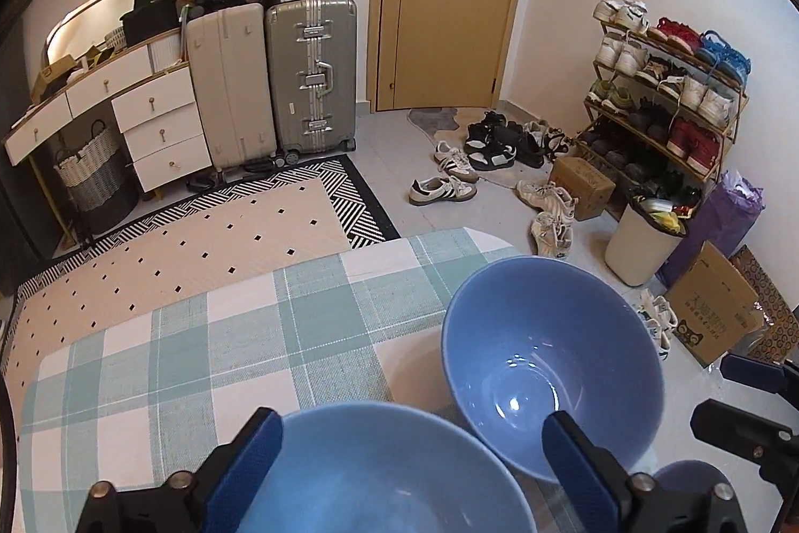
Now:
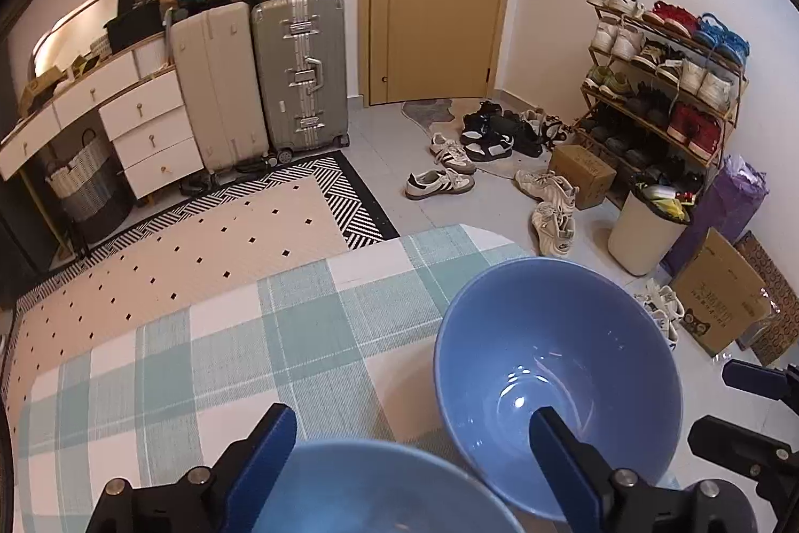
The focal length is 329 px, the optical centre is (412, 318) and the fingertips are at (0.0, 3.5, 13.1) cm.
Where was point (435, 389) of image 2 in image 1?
[443, 369]
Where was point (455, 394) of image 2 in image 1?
[460, 376]
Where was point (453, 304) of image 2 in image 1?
[456, 295]
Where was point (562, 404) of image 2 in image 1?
[554, 389]
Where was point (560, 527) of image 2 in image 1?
[547, 492]
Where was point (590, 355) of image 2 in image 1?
[583, 349]
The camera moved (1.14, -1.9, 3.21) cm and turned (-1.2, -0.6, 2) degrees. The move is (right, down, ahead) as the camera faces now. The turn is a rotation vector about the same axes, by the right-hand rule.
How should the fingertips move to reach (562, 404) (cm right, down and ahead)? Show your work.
In image 1: (554, 389)
Lens distortion: too large to triangulate
Depth ≈ 28.6 cm
Right of the camera ≈ 14.4 cm
Down from the camera ≈ 8.3 cm
From the fingertips = (right, down, depth) - fingertips = (14.4, 8.3, 28.6) - (0.0, 3.5, 13.1) = (14.4, 4.8, 15.5) cm
If I closed now, would that point be between the fingertips? no
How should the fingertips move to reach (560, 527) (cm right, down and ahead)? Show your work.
In image 1: (547, 492)
Lens distortion: too large to triangulate
Depth ≈ 24.2 cm
Right of the camera ≈ 14.1 cm
Down from the camera ≈ 20.0 cm
From the fingertips = (right, down, depth) - fingertips = (14.1, 20.0, 24.2) - (0.0, 3.5, 13.1) = (14.1, 16.5, 11.1) cm
If I closed now, would that point be between the fingertips? no
